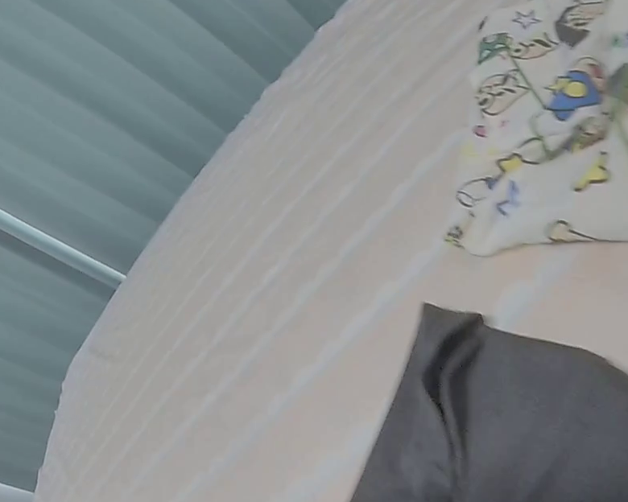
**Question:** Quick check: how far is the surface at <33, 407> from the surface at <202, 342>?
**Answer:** 173 centimetres

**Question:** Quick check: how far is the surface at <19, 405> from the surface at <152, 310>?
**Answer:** 148 centimetres

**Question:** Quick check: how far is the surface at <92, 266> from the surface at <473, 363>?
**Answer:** 153 centimetres

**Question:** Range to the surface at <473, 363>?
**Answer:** 18 centimetres

